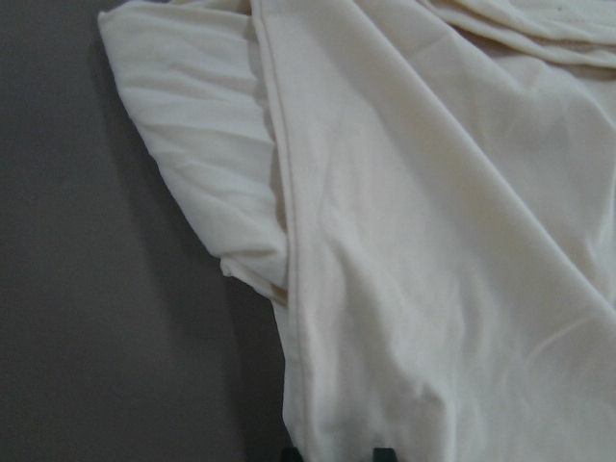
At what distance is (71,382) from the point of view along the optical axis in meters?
0.151

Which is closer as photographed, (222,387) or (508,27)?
(222,387)

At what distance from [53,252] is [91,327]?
3.0 cm

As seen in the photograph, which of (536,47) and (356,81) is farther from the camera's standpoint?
(536,47)

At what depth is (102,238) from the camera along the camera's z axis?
0.536ft

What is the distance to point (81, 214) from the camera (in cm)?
16.4

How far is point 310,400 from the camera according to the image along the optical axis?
0.529ft

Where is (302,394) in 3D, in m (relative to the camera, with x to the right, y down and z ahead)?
(-0.002, 0.058, 0.162)

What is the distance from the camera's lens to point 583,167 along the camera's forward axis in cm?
25.1

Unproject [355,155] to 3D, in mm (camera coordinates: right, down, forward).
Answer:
(22, -37, 212)

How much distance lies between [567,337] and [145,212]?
7.60 inches

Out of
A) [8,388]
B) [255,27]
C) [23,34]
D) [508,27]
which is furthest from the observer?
[508,27]

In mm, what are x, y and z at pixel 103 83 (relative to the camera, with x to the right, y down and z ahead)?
(-81, -60, 177)

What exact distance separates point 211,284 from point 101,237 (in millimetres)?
43

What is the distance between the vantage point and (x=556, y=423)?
0.654 feet

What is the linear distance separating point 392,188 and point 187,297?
108mm

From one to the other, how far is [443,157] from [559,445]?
14.3 centimetres

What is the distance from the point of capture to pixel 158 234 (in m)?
0.168

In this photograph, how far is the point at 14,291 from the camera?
154mm

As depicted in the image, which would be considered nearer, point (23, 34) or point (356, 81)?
point (23, 34)

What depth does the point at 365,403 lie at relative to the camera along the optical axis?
0.165 metres

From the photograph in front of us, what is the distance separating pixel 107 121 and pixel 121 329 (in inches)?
3.14

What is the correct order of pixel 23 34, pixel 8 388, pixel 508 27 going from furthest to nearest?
pixel 508 27 → pixel 23 34 → pixel 8 388
